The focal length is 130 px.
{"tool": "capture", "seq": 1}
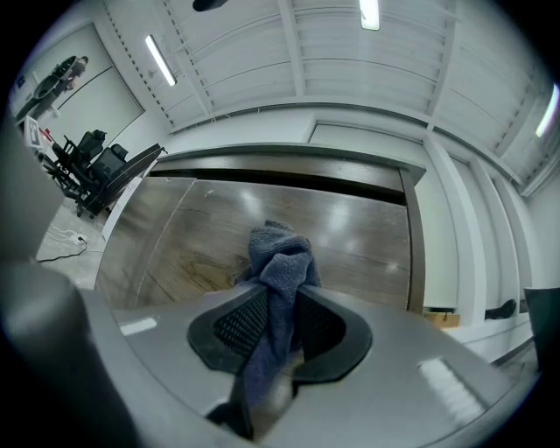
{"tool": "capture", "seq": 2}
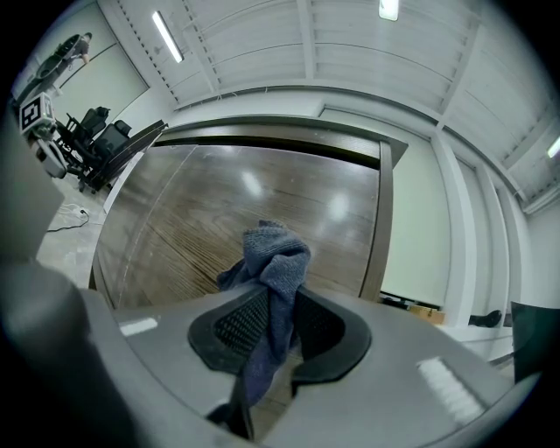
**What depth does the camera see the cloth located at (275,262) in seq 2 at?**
97 mm.

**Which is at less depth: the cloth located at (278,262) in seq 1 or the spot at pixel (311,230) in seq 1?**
The cloth located at (278,262) in seq 1.

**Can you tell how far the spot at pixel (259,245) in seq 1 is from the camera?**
107 mm.

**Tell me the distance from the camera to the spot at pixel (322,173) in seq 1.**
171 mm.

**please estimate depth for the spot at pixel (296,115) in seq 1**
1453 mm.

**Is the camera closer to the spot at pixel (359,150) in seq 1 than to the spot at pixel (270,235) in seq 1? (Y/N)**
N.

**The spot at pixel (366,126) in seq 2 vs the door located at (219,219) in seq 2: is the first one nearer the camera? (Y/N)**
N.

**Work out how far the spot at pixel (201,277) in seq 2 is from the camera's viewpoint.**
130 mm.

